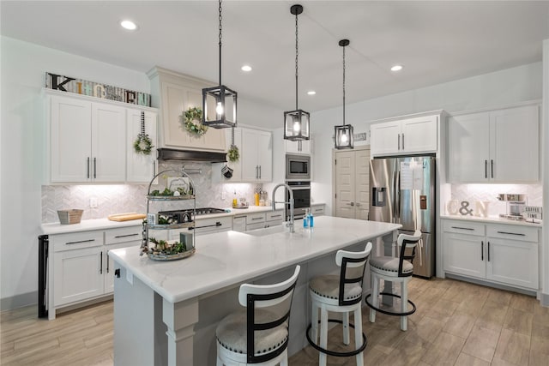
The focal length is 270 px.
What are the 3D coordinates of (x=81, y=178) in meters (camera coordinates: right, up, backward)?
(-2.29, 0.05, -3.21)

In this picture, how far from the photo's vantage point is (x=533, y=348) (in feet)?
7.74

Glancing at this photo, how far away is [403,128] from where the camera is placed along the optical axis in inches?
174

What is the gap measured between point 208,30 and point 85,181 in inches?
89.5

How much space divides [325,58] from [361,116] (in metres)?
2.24

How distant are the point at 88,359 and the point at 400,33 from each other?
430cm

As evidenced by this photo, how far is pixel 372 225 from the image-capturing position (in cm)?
297

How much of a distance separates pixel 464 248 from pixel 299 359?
308 centimetres

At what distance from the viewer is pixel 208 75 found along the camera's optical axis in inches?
160

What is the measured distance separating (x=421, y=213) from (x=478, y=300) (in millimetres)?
1284

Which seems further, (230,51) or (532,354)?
(230,51)

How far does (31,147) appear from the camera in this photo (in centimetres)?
319

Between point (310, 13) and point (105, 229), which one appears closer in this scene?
point (310, 13)

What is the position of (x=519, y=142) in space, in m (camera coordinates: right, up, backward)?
(3.27, 0.54, -3.61)

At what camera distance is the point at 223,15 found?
2607 millimetres

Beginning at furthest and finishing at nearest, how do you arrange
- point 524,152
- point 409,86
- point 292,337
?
point 409,86 → point 524,152 → point 292,337

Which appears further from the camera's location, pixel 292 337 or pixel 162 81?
pixel 162 81

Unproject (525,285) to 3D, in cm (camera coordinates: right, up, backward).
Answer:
(319, -130, -343)

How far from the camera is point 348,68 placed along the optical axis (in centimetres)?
384

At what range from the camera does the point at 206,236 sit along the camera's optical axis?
7.94ft

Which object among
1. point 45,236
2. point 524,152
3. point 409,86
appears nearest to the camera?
point 45,236

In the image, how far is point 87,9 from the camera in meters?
2.50

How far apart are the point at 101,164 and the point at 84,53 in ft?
4.59
